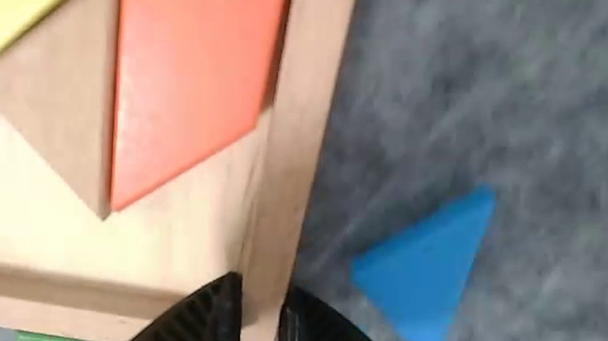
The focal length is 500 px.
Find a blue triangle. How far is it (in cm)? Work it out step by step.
Position in the image: (412, 276)
Endpoints: (378, 244), (466, 279)
Apparent span = sqrt((466 - 378)**2 + (279 - 244)**2) = 95 px
Actual span ~ 2.1 cm
Distance = focal length * actual span / apparent span = 500 * 2.1 / 95 = 11.1 cm
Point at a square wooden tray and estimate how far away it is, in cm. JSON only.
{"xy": [17, 256], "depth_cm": 12.5}
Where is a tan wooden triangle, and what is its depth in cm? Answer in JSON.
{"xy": [51, 83], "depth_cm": 9.3}
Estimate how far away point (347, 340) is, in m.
0.10
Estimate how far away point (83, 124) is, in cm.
9.7
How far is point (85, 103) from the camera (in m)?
0.10
